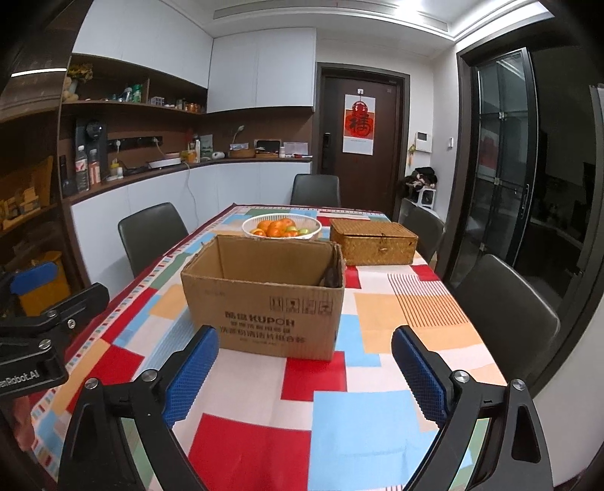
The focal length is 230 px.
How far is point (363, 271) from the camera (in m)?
0.63
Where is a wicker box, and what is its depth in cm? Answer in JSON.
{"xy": [368, 243], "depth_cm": 63.8}
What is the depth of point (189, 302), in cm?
31.9
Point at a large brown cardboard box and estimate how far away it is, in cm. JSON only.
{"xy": [259, 290], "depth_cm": 29.2}
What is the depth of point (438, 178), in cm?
189.6
